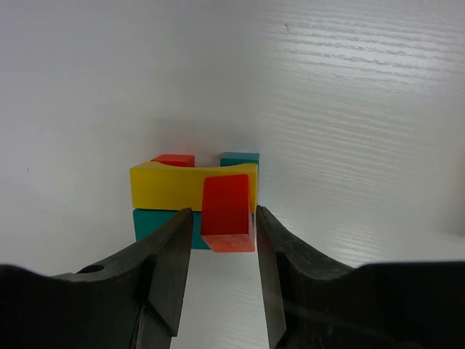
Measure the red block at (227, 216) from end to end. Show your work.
True size ~ 4.3 cm
Opposite edges: (227, 176), (227, 251)
Size in pixels = 251 - 176 = 75 px
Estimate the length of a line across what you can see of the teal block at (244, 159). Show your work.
True size ~ 2.5 cm
Opposite edges: (221, 159), (259, 159)
Size in pixels = 259 - 221 = 38 px
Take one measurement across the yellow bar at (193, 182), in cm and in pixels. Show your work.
True size ~ 2.6 cm
Opposite edges: (193, 210), (194, 167)
Size in pixels = sqrt((194 - 193)**2 + (210 - 167)**2) = 43 px
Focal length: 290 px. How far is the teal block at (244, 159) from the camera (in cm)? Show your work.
Distance from the camera = focal length * true size / size in pixels = 290 * 2.5 / 38 = 19.1 cm
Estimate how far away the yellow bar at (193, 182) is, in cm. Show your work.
Distance from the camera = focal length * true size / size in pixels = 290 * 2.6 / 43 = 17.5 cm
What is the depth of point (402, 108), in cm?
19.0
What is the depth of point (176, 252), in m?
0.11
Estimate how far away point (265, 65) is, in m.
0.19
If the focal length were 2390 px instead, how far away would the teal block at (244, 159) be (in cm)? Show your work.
Distance from the camera = focal length * true size / size in pixels = 2390 * 2.5 / 38 = 157.2 cm
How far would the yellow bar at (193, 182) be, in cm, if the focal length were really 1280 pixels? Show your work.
Distance from the camera = focal length * true size / size in pixels = 1280 * 2.6 / 43 = 77.4 cm
